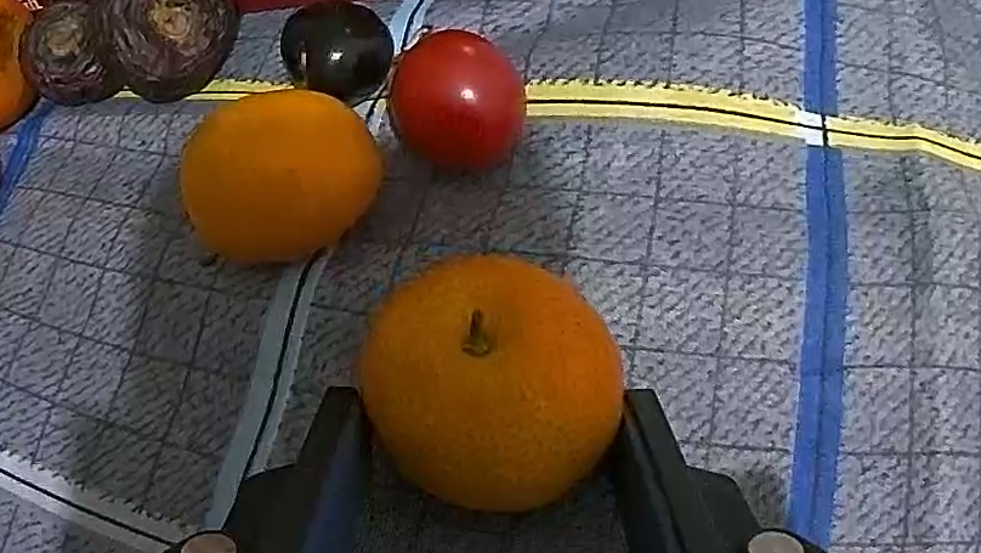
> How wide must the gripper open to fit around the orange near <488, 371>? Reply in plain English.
For the orange near <488, 371>, the width is 3.8 cm.
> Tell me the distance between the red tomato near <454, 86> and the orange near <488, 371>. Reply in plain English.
From the red tomato near <454, 86> to the orange near <488, 371> it is 6.4 cm.
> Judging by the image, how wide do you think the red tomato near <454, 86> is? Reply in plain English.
The physical width of the red tomato near <454, 86> comes out to 2.8 cm.
